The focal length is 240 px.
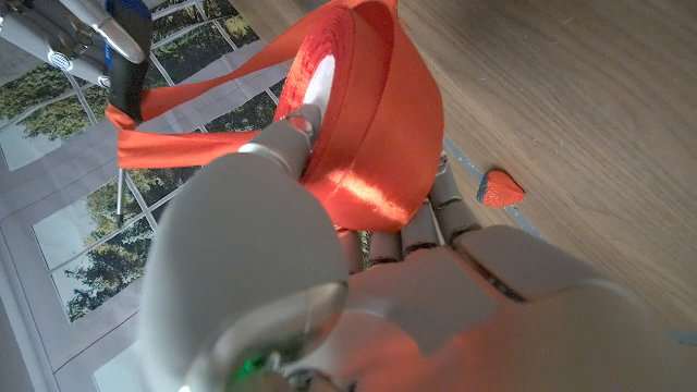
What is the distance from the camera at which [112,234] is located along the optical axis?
0.53m

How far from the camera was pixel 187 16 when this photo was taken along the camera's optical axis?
2.417 ft

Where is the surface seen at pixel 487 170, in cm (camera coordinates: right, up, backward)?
(19.7, 4.0, -33.2)

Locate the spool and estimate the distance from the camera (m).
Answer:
[365, 120], 0.097 m

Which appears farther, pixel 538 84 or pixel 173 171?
pixel 173 171

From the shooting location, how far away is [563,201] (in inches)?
10.69

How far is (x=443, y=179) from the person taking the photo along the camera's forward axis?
12.5 cm

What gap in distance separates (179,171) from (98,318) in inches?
12.27

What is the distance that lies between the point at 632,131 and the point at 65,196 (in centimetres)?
93.4

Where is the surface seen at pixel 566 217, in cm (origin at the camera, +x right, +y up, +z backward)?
(25.7, -1.6, -27.9)

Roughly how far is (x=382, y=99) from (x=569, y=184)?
10.79 inches

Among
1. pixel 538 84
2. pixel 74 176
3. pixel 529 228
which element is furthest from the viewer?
pixel 74 176

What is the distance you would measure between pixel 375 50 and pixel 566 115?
22.8 centimetres

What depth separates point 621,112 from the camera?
19.2 cm

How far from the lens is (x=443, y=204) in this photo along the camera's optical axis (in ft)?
0.39

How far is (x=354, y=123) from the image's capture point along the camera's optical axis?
97 mm

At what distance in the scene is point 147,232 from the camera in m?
0.54

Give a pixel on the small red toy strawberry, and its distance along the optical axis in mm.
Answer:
(501, 187), 298 mm
